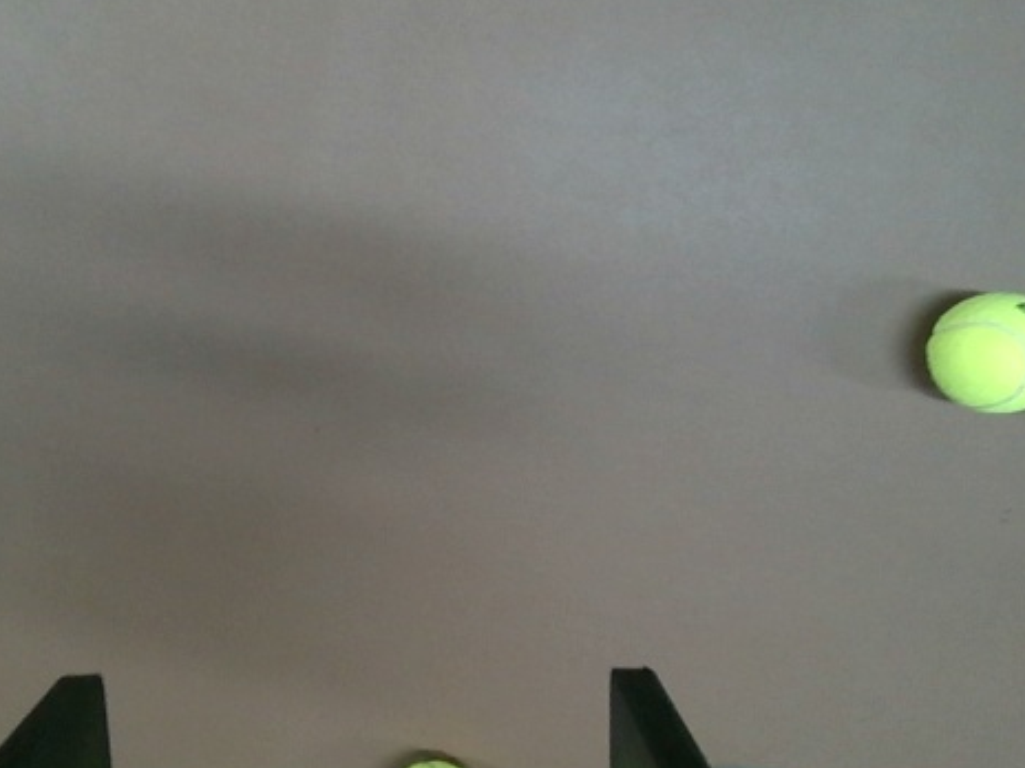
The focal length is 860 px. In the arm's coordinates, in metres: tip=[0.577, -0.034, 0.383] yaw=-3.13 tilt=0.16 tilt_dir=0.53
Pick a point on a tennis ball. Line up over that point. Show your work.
Tennis ball: at (997, 347)
Where the gripper would land: (479, 347)
Error right in the image ≈ 0.277 m
Error up in the image ≈ 0.013 m
Image right, in the arm's axes = (cos(yaw), sin(yaw)) = (cos(-3.13), sin(-3.13)) = (-1.000, -0.012)
Image up, in the arm's axes = (-sin(yaw), cos(yaw)) = (0.012, -1.000)
Move = error right × image right + error up × image up = 0.277 × (-1.000, -0.012) + 0.013 × (0.012, -1.000) = (-0.277, -0.016) m
Goal = tip + move = (0.577, -0.034) + (-0.277, -0.016) = (0.300, -0.050) m
Distance to move = √((-0.277)² + (-0.016)²) = 0.277 m
Already lined up (within 0.02 m)? 0.277 ≥ 0.02, so no
